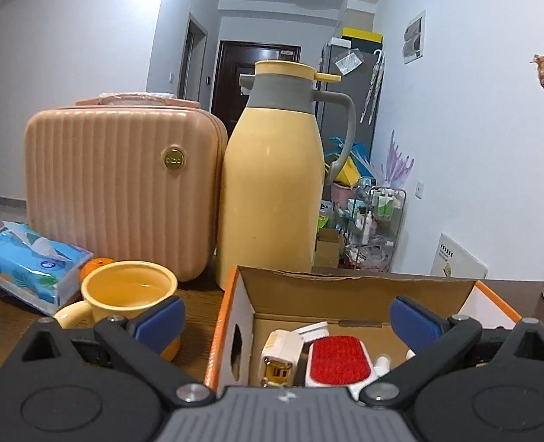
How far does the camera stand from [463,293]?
38.0cm

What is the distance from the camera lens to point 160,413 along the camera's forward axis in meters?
0.052

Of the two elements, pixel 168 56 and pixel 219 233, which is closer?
pixel 219 233

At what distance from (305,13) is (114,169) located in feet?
14.795

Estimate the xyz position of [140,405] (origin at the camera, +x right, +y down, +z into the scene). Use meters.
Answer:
(-0.026, 0.036, 0.053)

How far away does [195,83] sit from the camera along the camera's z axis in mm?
3774

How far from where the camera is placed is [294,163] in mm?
389

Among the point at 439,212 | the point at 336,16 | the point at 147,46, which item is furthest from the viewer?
the point at 336,16

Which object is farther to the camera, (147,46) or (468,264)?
(147,46)

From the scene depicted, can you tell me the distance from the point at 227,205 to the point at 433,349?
355 mm

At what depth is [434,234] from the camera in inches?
60.13

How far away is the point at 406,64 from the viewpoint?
2.046 metres

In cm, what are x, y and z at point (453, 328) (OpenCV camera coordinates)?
(5.6, 3.3, 8.4)

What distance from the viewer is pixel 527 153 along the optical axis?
83.7 cm

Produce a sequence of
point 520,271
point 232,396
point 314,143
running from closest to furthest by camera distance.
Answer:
point 232,396, point 314,143, point 520,271

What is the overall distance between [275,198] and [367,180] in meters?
2.006

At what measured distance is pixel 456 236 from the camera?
51.01 inches

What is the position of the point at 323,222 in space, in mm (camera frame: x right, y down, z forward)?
(430, 11, 2688)

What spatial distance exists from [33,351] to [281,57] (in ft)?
15.544

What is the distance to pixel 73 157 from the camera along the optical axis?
1.218ft

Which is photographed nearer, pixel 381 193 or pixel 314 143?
pixel 314 143

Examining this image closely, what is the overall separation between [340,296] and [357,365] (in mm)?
150

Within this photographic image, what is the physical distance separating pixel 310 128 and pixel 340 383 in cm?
30.5
